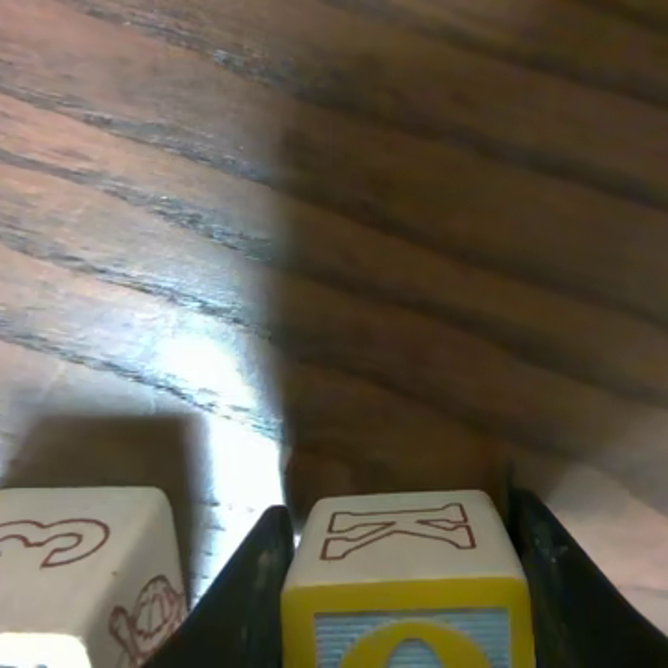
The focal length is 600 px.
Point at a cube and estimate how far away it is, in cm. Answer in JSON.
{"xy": [403, 590], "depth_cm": 7.1}
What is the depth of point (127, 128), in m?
0.080
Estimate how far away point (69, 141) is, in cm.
8.1
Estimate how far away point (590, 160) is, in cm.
8.1
